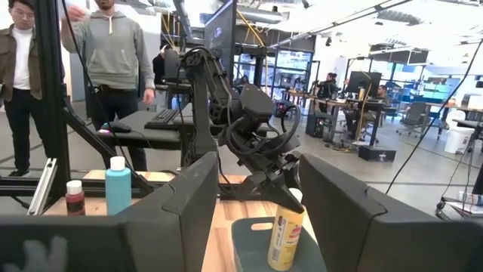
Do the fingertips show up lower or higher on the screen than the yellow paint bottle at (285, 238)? higher
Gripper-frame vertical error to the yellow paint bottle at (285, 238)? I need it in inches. 10.7 in down
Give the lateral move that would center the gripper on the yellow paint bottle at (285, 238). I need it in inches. 2.8 in to the right
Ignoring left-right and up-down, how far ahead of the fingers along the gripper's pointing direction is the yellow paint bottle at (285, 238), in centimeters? 25.3 cm
